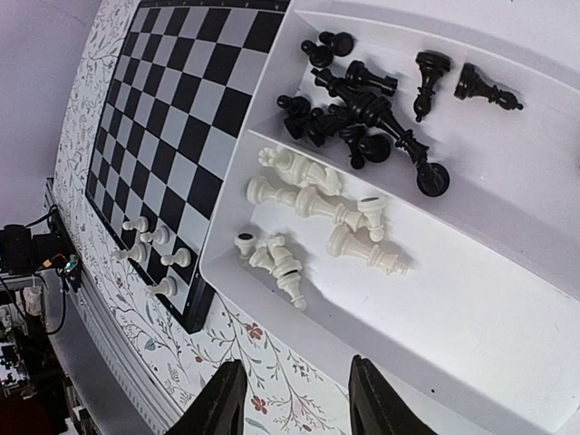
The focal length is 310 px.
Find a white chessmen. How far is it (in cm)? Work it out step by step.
Position in the image: (343, 244)
Opposite edges: (330, 238), (398, 261)
Span in pixels = √((398 - 330)² + (261 - 238)²) = 72 px
Physical span ≈ 3.9 cm
Distance from the camera = focal length · physical span / span in pixels = 310 · 3.9 / 72 = 16.8 cm
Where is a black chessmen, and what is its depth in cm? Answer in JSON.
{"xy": [469, 86], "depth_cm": 12.5}
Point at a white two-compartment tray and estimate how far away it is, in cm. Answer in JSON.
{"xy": [472, 334], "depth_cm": 14.2}
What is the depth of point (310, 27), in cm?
17.3
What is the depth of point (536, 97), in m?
0.115
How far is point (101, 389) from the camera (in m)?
0.468
